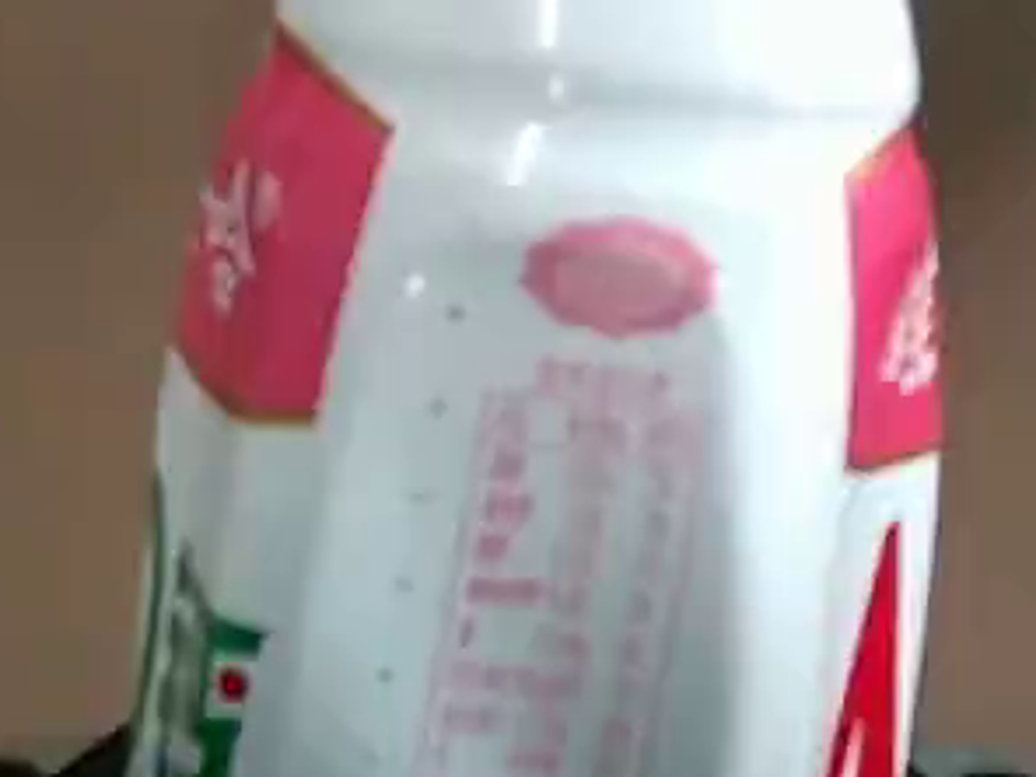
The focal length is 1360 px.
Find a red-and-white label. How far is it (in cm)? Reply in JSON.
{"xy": [285, 201], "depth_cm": 8.7}
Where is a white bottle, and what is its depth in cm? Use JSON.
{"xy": [540, 551], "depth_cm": 8.5}
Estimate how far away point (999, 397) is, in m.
0.23
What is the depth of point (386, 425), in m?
0.08
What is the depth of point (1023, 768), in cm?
22.5
